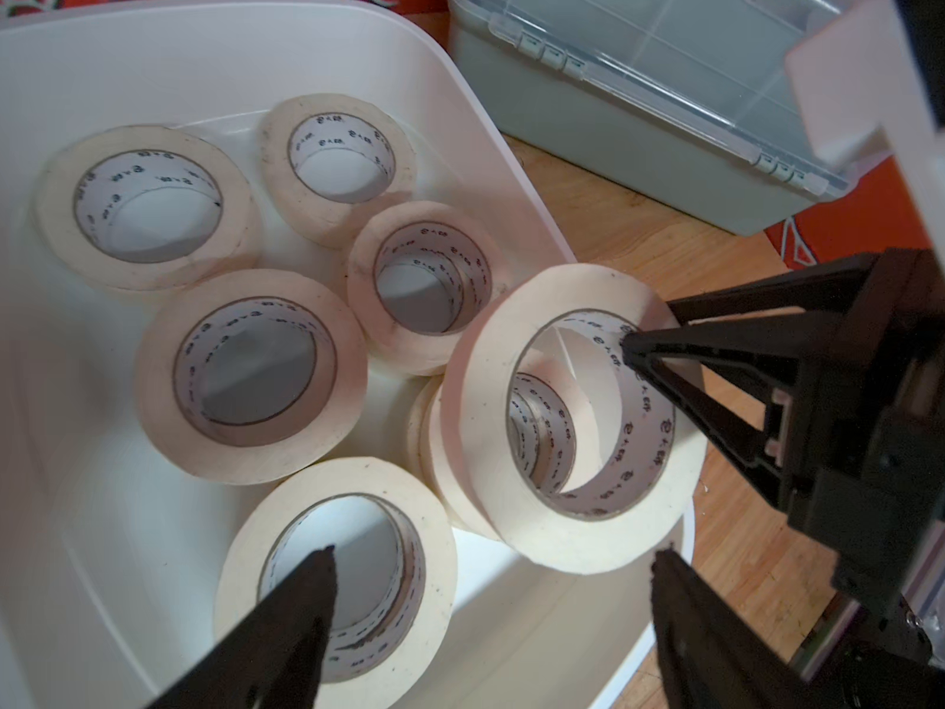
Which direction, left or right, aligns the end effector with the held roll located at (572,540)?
Right.
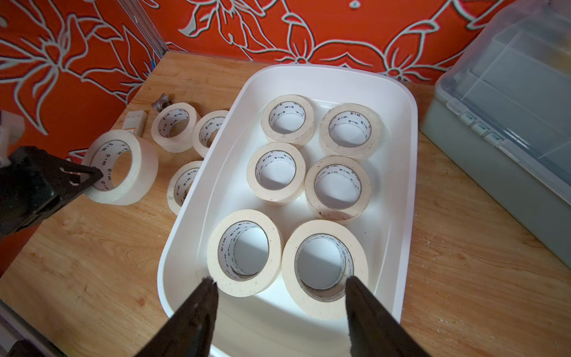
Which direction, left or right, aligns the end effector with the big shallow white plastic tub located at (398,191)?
Right.
